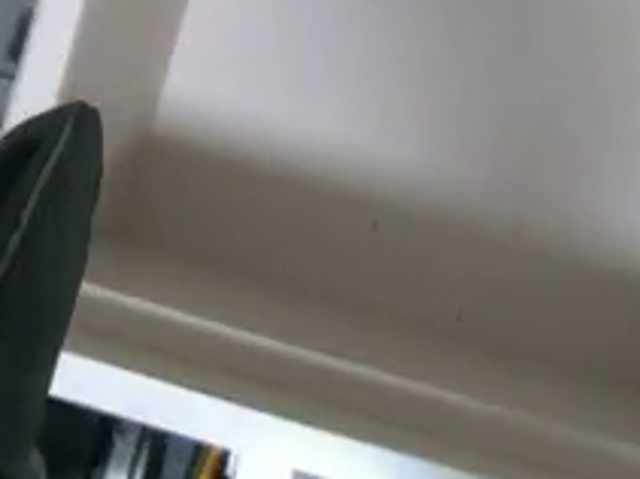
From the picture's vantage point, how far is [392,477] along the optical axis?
0.320m

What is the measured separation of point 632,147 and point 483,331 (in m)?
0.119

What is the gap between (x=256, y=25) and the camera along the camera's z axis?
19.19 inches

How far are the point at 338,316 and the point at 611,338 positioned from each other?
0.449 feet

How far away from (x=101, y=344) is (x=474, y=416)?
0.128 metres

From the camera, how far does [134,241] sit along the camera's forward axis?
51.8 cm

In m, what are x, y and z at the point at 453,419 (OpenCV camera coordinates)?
(0.046, 0.061, 0.340)

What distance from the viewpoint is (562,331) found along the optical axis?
19.46 inches

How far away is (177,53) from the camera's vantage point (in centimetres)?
49.6

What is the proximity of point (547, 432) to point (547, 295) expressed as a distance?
0.162m

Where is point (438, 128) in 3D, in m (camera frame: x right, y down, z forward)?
(0.059, -0.055, 0.484)

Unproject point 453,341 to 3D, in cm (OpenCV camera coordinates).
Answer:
(6.8, 5.1, 50.3)

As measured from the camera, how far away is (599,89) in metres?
0.468

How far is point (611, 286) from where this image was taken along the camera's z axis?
0.486 meters

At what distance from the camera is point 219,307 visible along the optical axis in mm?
452

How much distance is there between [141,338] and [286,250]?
0.527ft

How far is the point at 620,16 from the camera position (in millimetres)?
461
